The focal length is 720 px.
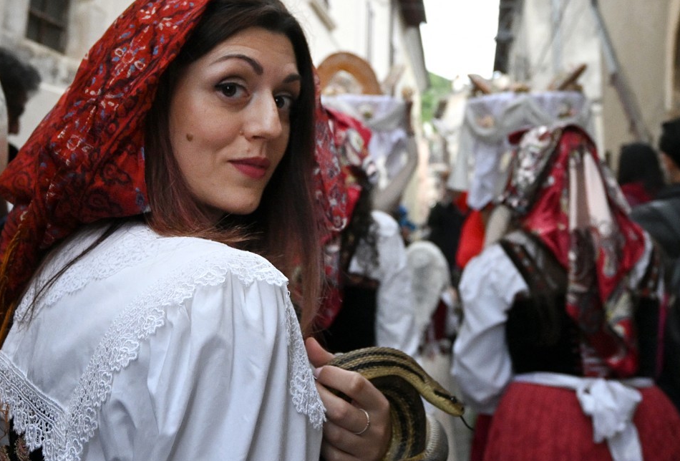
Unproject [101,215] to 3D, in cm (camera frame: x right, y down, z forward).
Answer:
(-40, -2, 123)

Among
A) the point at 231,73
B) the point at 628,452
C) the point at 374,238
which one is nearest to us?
the point at 231,73

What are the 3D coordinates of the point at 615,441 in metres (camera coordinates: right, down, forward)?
(1.01, 0.77, 2.61)

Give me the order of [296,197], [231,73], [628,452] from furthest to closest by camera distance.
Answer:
[628,452] > [296,197] > [231,73]

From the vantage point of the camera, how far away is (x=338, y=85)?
525cm

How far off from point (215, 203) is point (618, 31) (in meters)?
10.2

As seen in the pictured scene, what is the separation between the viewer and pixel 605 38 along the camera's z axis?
1097 cm

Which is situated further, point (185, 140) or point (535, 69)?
point (535, 69)

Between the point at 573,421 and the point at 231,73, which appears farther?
the point at 573,421

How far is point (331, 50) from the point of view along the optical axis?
34.9 feet

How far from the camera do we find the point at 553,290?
8.85 ft

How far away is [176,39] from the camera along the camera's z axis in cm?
120

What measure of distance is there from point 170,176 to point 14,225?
34cm

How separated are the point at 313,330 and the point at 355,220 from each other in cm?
142

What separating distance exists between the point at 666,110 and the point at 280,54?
22.7ft

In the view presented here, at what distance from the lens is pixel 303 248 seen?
1575mm

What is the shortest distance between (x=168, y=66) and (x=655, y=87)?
25.5ft

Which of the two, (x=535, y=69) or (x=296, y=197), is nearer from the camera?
(x=296, y=197)

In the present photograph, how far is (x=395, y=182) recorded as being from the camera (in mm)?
4556

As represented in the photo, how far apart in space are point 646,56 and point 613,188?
20.9ft

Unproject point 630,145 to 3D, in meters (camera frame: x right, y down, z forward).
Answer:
(1.83, -0.53, 4.48)

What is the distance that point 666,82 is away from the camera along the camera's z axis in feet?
23.9

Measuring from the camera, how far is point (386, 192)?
14.5ft
